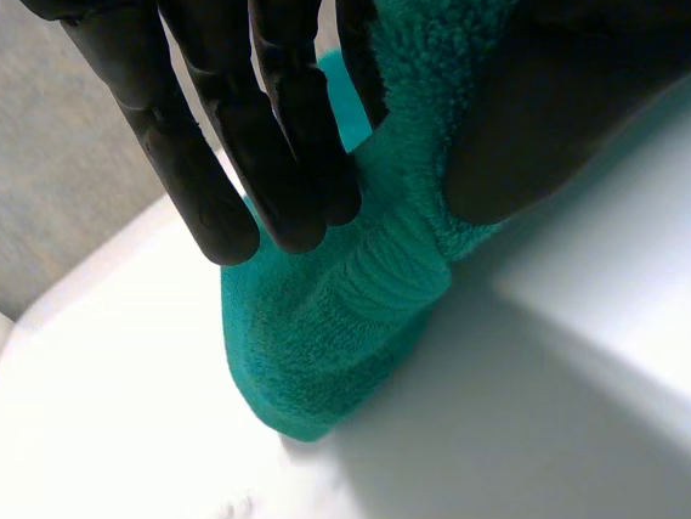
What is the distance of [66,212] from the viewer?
0.642 m

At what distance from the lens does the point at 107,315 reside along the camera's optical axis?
0.467m

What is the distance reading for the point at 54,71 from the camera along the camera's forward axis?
583 millimetres

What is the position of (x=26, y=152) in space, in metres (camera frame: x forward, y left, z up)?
(0.601, 0.401, 0.135)

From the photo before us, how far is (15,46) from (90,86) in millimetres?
84

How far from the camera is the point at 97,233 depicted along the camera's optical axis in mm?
665

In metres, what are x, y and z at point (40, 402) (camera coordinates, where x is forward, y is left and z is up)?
(0.401, 0.255, -0.120)

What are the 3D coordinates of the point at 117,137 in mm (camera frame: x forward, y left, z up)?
(633, 302, 161)

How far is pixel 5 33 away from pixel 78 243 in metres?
0.264

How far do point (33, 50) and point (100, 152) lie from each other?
0.133m

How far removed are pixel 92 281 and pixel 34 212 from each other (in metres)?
0.147

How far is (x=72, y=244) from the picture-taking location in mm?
659

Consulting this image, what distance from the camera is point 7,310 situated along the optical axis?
2.134 ft

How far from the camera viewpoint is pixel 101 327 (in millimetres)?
453

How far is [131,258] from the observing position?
55.4cm

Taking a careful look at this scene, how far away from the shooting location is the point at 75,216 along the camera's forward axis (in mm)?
649

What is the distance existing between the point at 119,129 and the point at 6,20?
0.524 feet

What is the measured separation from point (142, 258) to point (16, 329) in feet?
0.752
